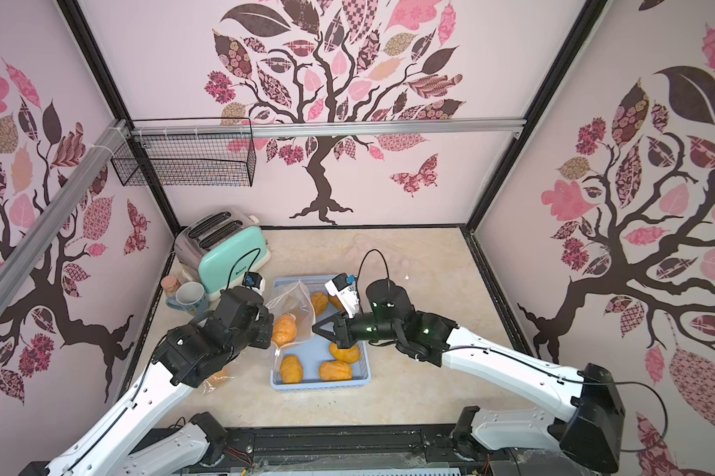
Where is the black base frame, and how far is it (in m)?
(494, 474), 0.720 m
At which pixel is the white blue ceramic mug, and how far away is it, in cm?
(190, 294), 94.4 cm
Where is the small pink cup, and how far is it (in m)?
(170, 283), 0.933 m
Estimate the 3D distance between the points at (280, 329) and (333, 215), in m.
0.636
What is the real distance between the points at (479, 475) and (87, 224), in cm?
114.0
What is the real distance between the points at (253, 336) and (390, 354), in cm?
47.7
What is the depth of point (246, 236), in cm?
97.0
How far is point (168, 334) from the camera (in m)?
0.477
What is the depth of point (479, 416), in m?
0.648
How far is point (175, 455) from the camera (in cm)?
56.3
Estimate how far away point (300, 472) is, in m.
0.722
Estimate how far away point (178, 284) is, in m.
0.951
